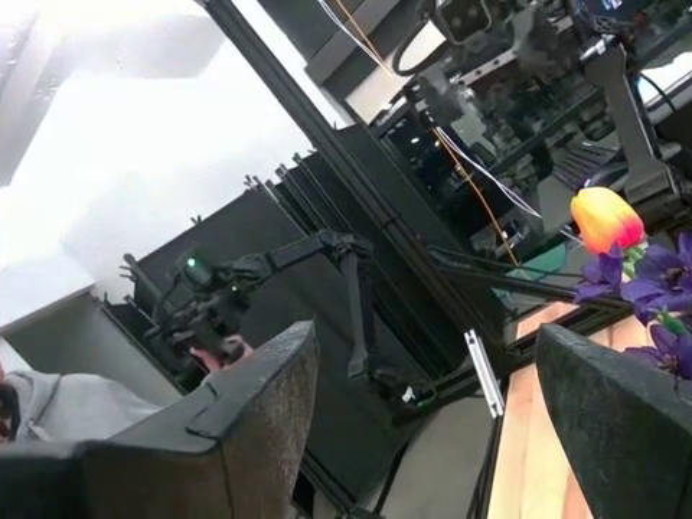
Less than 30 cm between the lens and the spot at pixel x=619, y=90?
No.

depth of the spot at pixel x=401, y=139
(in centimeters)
360.5 cm.

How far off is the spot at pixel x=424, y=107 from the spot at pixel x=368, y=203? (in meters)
0.320 m.

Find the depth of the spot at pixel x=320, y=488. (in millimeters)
2514 mm.

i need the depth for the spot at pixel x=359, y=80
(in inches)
140.9 in.

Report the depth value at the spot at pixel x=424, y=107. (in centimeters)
49.0 cm.

